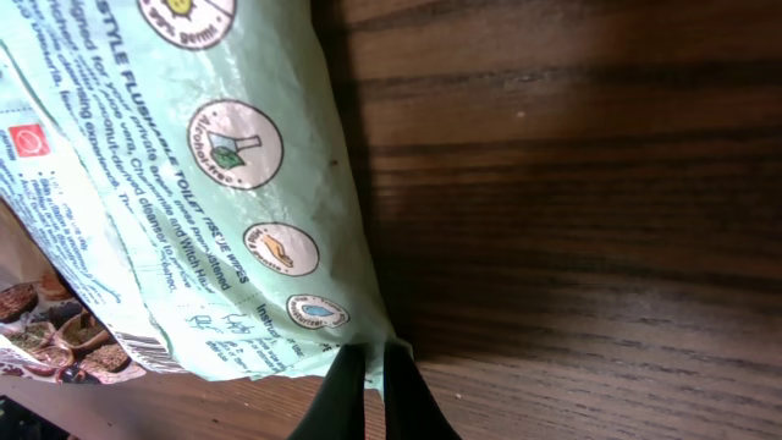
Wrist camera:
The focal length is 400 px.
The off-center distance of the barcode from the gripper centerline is 0.086 meters left.
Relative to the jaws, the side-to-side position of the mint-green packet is 0.039 meters left.
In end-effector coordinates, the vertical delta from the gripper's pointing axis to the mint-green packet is 0.045 meters up.
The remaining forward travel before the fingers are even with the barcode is 0.035 meters.
